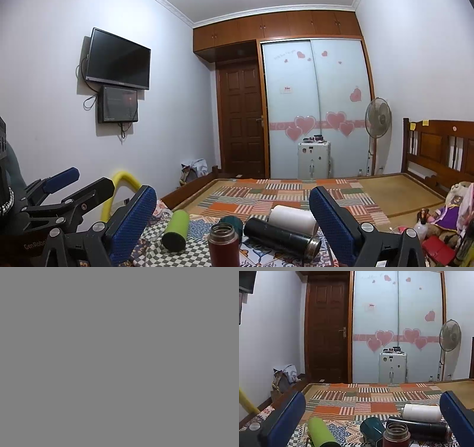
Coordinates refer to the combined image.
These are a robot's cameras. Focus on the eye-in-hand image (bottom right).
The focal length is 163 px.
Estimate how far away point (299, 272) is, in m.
2.633
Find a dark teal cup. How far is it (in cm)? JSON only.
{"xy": [373, 430], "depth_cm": 42.5}
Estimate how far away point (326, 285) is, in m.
2.945
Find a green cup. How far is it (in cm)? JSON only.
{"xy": [323, 438], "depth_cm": 35.7}
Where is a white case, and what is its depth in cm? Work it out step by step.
Location: (393, 367)
Opposite edges: (378, 368), (406, 368)
Size in pixels = 406 - 378 = 28 px
Real size ≈ 36.8 cm
Depth = focal length * real size / size in pixels = 163 * 36.8 / 28 = 214.2 cm
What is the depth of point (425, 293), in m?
2.492
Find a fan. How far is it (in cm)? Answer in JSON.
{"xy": [449, 339], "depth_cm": 201.2}
